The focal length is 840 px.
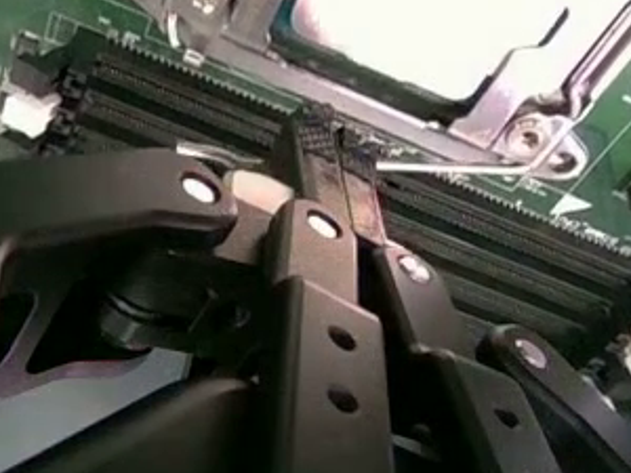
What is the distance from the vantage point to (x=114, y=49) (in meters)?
0.167

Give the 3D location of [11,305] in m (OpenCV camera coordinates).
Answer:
(-0.034, 0.008, 0.092)

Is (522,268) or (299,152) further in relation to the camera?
(522,268)

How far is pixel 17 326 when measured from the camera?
0.305ft

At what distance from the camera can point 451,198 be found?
0.614ft

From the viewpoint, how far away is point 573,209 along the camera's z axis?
0.189 m

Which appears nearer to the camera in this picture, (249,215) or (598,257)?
(249,215)

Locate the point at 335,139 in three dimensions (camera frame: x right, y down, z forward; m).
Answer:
(0.003, -0.018, 0.153)

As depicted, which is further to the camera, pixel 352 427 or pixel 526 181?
pixel 526 181

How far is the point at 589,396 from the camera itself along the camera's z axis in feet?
0.383

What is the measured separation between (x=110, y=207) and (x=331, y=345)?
31 mm

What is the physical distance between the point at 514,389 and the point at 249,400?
0.034m

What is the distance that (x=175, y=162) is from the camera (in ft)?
0.376

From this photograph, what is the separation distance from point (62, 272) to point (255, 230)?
33mm

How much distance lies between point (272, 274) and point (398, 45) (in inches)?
2.68

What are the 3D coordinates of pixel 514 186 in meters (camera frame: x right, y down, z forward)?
(0.043, -0.011, 0.186)

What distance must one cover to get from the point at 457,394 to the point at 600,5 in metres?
0.087

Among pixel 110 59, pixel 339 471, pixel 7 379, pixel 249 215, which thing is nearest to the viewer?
pixel 339 471

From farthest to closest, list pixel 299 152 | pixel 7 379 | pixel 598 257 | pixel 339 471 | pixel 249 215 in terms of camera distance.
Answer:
1. pixel 598 257
2. pixel 299 152
3. pixel 249 215
4. pixel 7 379
5. pixel 339 471

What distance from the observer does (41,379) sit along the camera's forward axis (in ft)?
0.324

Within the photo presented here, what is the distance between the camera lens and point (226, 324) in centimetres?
11.2

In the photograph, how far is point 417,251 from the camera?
19.9 centimetres

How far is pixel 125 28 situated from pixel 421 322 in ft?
0.304
